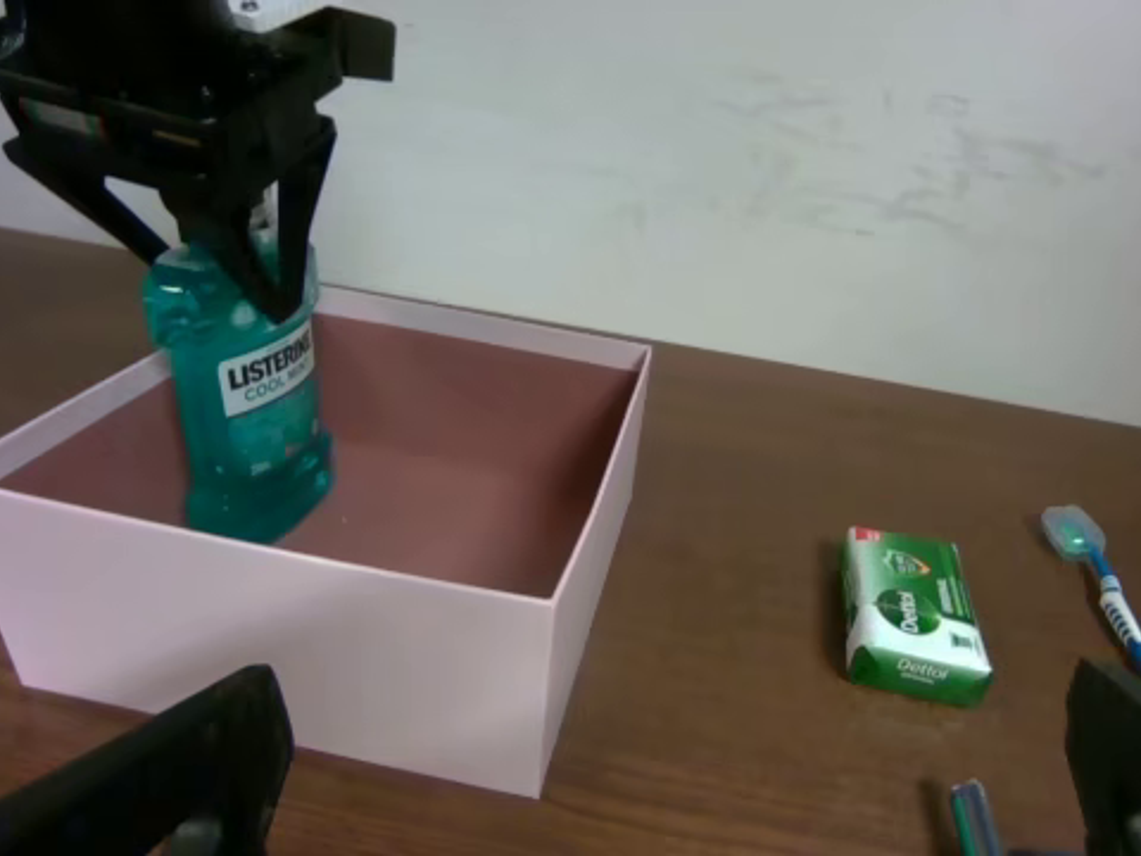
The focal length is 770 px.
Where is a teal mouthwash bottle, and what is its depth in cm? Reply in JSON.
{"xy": [241, 355], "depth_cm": 30.0}
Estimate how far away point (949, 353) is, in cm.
60.9
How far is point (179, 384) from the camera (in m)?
0.30
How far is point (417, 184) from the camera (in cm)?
59.3
